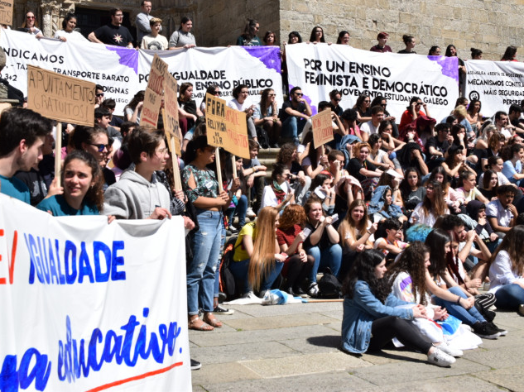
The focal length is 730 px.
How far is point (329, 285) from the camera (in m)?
8.031
